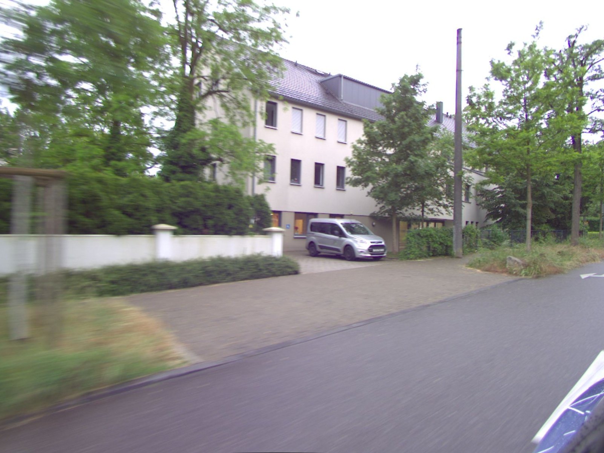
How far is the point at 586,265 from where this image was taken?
16614 mm

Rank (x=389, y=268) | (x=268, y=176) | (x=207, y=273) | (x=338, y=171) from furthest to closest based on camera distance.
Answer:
(x=338, y=171), (x=268, y=176), (x=389, y=268), (x=207, y=273)

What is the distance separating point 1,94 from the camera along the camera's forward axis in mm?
3486

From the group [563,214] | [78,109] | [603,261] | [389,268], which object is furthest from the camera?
[563,214]

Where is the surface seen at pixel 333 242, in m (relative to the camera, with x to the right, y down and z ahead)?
(1.40, 0.67, 17.06)

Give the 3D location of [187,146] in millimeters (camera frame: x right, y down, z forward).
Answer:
(-4008, -2673, 12790)

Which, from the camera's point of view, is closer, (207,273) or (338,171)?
(207,273)

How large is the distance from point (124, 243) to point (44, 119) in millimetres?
4191

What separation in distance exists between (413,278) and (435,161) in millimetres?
9091

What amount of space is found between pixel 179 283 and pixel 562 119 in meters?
15.7

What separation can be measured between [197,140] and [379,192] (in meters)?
8.46

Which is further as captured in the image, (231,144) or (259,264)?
(231,144)

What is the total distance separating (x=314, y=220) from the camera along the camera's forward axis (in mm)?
18513

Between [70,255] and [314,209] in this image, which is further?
[314,209]

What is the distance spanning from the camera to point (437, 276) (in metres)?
11.5

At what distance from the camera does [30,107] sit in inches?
182

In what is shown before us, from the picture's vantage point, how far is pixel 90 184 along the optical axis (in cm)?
805

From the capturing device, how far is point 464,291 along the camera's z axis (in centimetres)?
938

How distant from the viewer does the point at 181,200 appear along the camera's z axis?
966cm

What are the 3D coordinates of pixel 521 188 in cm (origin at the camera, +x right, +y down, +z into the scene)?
(1700, -285, 3032)

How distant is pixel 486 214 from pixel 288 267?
2830 cm

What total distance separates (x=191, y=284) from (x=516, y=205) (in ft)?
91.0

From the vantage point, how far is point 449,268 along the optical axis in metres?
13.6
